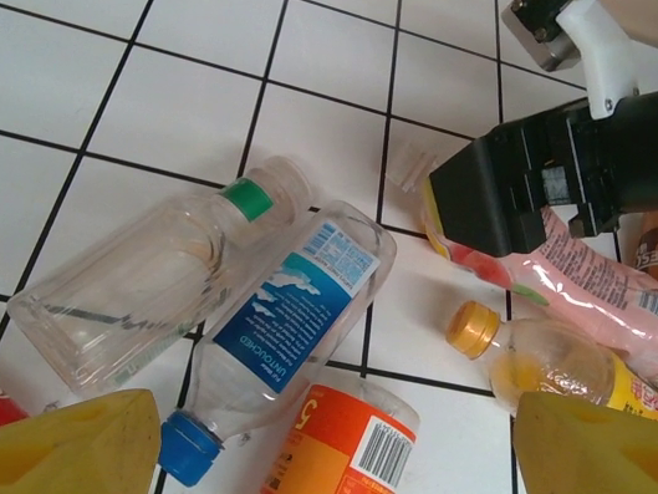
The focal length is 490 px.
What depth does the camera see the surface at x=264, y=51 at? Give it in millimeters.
About 381 millimeters.
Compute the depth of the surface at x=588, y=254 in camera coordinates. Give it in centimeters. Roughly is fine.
About 30 centimeters.
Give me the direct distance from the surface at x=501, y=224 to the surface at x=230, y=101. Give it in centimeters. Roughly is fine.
About 22 centimeters.
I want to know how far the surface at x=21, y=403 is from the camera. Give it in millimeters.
About 248 millimeters.
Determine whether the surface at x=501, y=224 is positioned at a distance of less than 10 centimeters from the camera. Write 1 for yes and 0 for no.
0
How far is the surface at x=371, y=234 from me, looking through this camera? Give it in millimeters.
About 278 millimeters.
